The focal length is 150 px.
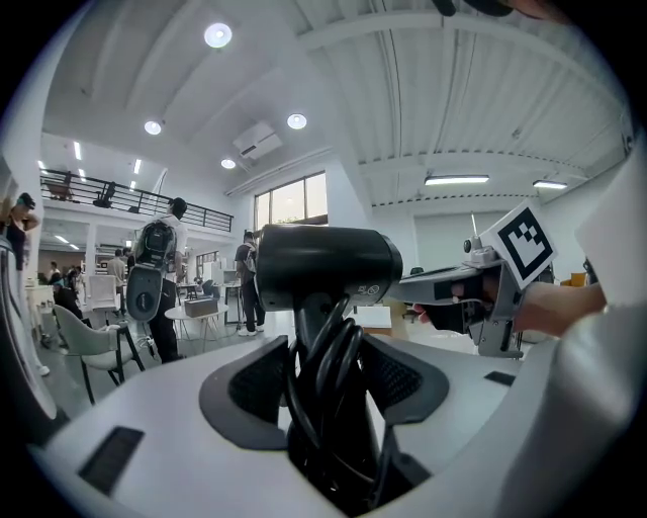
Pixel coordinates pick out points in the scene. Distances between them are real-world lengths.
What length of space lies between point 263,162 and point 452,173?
5.585 meters

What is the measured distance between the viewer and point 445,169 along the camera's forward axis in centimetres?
188.5

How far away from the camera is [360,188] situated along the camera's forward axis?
98.34 inches

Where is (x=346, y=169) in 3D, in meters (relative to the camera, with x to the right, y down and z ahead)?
(0.352, -1.291, 1.938)

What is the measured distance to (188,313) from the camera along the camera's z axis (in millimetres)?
767

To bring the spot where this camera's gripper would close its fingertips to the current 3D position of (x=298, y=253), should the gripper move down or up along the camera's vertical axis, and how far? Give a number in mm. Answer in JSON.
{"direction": "up", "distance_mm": 59}

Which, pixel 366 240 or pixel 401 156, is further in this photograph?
pixel 401 156

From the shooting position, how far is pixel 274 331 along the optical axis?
7.202ft

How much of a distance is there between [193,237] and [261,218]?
251.9 cm

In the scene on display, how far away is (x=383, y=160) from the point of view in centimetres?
201.0

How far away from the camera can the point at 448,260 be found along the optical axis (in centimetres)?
318.4

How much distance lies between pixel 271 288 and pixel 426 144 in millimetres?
2625

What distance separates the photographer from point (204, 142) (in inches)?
126.79

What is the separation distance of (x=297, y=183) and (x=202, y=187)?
3.439 metres

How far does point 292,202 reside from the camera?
16.231 feet

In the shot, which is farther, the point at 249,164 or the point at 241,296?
the point at 249,164

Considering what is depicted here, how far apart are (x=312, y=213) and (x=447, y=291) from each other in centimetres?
477.5

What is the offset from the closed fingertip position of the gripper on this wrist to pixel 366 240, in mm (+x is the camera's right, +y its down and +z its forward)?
(30, -71, 16)

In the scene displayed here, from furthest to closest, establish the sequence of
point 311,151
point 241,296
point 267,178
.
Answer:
1. point 267,178
2. point 311,151
3. point 241,296

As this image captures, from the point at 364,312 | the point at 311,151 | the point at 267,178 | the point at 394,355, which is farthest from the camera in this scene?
the point at 267,178

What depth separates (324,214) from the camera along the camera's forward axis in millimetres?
4503

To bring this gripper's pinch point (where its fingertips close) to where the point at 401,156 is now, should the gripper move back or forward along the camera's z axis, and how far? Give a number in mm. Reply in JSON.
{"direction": "forward", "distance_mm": 1764}

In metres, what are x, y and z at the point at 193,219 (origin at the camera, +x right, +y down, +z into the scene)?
(-4.366, -1.460, 4.251)

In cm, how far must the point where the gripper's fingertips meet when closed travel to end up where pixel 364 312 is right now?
152.8

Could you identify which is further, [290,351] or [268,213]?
[268,213]

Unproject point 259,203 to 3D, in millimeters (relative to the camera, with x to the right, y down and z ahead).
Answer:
(-2414, -2259, 5534)

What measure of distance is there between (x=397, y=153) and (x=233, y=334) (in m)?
3.601
